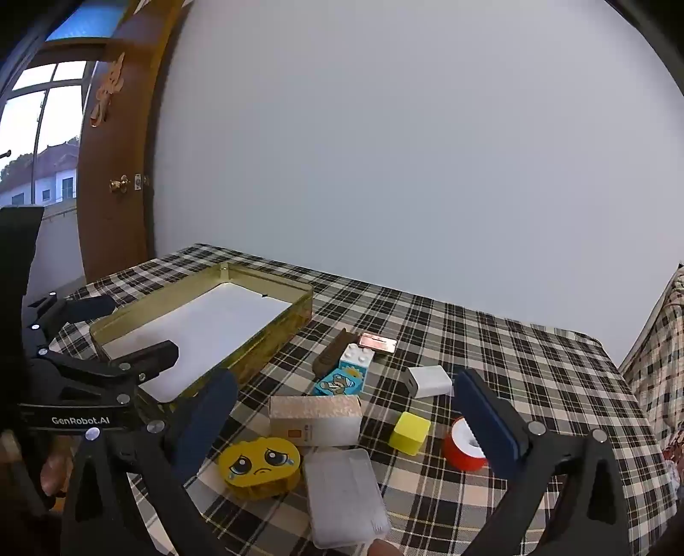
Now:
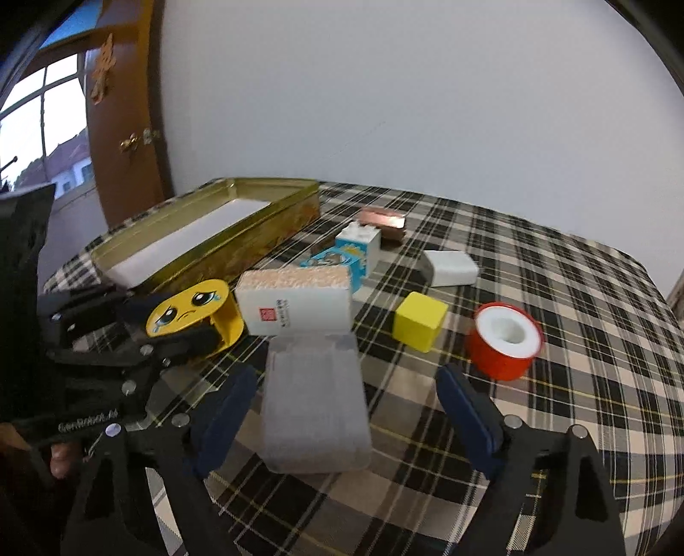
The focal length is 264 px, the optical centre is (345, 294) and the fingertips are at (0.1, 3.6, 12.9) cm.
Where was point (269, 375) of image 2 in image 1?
[309, 483]
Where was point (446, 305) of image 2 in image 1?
[427, 418]
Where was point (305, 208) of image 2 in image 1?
[301, 314]
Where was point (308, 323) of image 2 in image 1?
[328, 439]
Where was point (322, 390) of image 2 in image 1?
[350, 492]
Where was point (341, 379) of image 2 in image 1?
[361, 482]
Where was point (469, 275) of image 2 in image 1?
[444, 388]
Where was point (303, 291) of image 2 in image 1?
[327, 420]
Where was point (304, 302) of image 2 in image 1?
[327, 427]
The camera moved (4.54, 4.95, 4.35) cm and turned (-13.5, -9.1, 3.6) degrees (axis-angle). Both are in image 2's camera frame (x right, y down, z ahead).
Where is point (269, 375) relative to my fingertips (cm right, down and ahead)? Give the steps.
In image 1: (309, 483)
Lens distortion: large, but it has little effect on this depth
Corrected for the turn = (309, 483) rotated by (13.5, 9.1, -3.6) degrees = (362, 401)
Shift in x = 362 - 269 = 93 px
Pixels from centre = 362 - 345 = 17 px
Depth = (focal length * move right - pixels from centre * move ahead) / shift = (264 * 4.54 - 17 * 4.35) / 93 = (1198.56 - 73.95) / 93 = 1124.61 / 93 = 12.1 cm
Right of the camera ~ -3.7 cm
Down from the camera ~ 4.0 cm
Offset = (right, down, depth) - fingertips = (-3.7, 4.0, 12.1) - (0.1, 3.6, 12.9) = (-3.8, 0.4, -0.8) cm
Between the fingers? maybe
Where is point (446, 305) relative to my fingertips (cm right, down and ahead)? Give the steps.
In image 1: (427, 418)
Lens distortion: too large to triangulate
Depth by eye ~ 16.3 cm
Right of the camera ~ 6.6 cm
Down from the camera ~ 0.7 cm
Offset = (right, down, depth) - fingertips = (6.6, 0.7, 16.3) - (0.1, 3.6, 12.9) = (6.5, -2.9, 3.4) cm
Between the fingers? no
